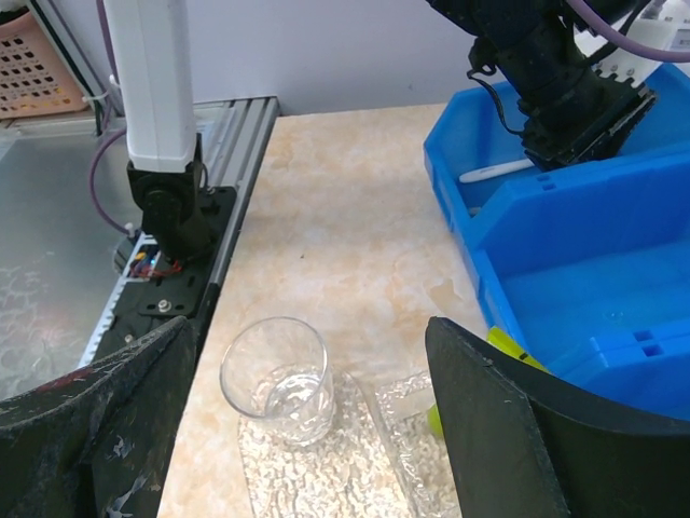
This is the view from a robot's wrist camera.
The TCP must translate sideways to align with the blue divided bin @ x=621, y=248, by 0.290 meters to the right.
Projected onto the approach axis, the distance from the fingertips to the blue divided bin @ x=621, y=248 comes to 0.216 meters.
